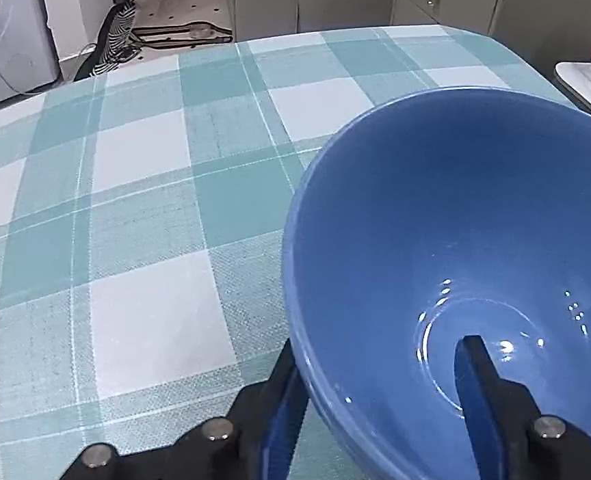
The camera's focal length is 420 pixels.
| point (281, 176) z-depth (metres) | 0.275 |
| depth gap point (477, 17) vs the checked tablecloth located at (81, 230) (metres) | 0.378 |
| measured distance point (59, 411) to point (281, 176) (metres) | 0.198 |
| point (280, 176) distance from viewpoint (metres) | 0.276 |
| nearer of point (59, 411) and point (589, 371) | point (589, 371) |
